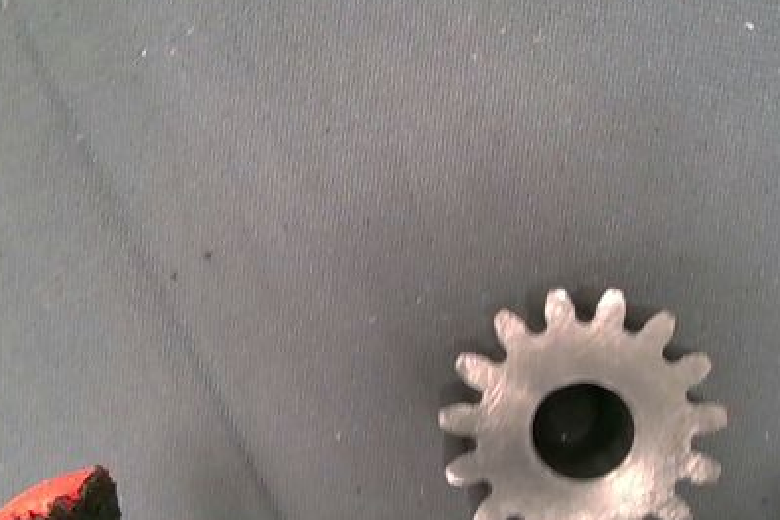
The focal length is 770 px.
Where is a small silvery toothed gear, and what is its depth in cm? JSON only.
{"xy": [583, 424], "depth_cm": 12.5}
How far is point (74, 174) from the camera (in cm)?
13.0
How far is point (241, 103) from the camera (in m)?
0.129
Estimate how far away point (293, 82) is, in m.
0.128
